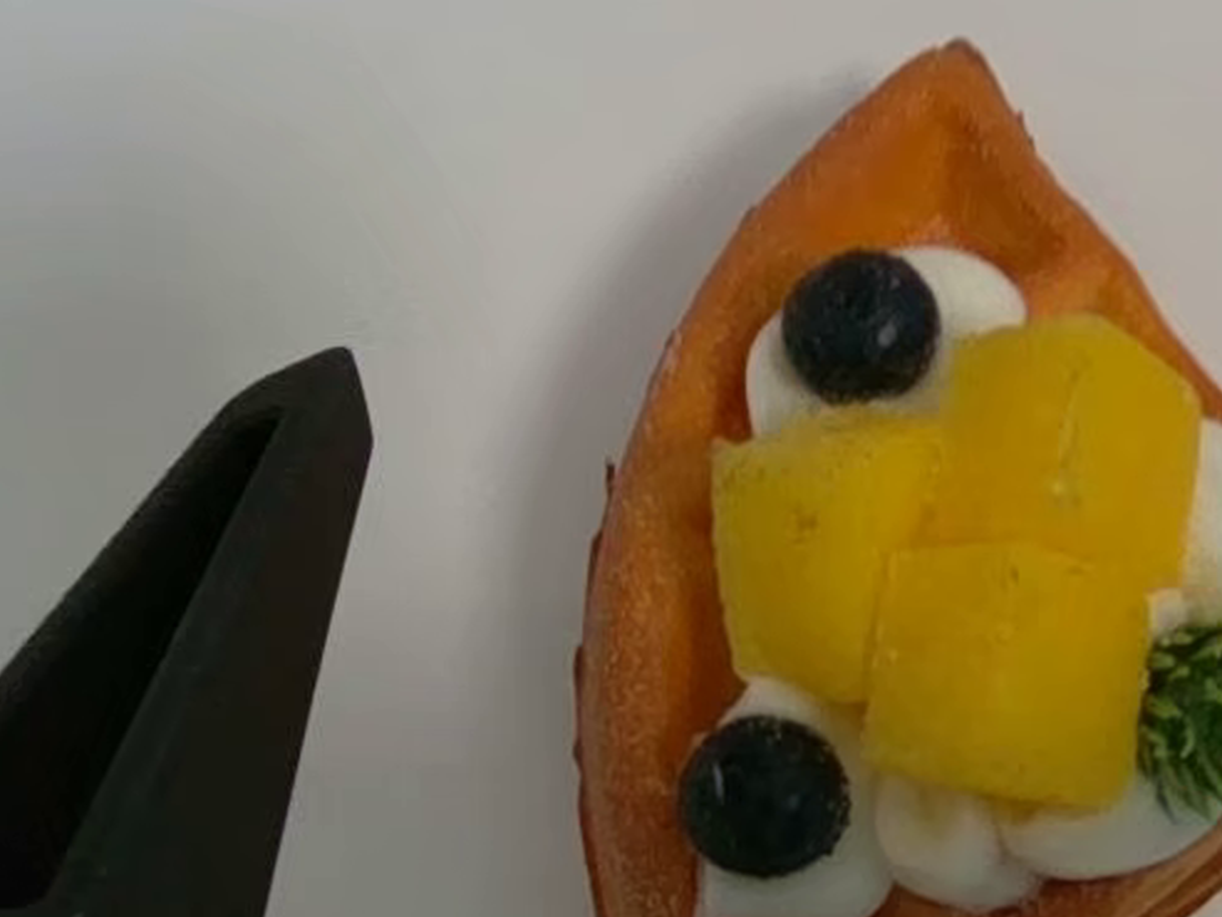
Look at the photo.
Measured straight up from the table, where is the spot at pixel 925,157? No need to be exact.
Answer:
0.04 meters.
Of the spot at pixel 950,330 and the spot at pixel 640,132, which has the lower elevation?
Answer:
The spot at pixel 640,132.
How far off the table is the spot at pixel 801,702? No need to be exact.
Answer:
0.05 meters.
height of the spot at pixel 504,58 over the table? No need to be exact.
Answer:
0.00 meters.
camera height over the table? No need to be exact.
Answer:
0.17 meters.
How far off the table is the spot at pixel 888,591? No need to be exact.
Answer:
0.05 meters.
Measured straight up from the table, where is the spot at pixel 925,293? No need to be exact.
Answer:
0.05 meters.
